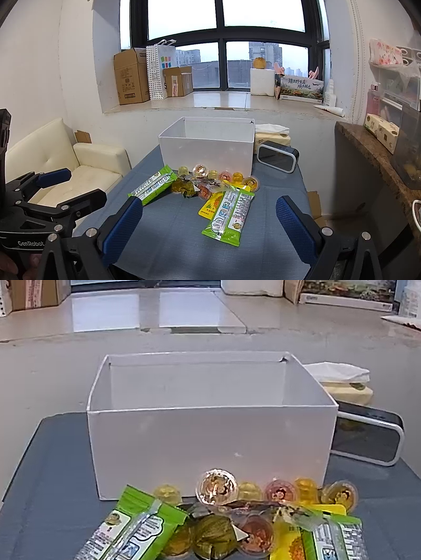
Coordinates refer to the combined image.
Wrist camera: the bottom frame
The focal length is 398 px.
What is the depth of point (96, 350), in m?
0.677
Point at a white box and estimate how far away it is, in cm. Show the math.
Pixel: (211, 436)
Opposite edges: (88, 428), (336, 418)
Size in pixels = sqrt((336 - 88)^2 + (428 - 418)^2) = 248 px
Actual size: about 28.1 cm
Depth = focal length * actual size / size in pixels = 398 * 28.1 / 248 = 45.1 cm
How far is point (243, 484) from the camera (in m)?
0.460
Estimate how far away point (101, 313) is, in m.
0.800
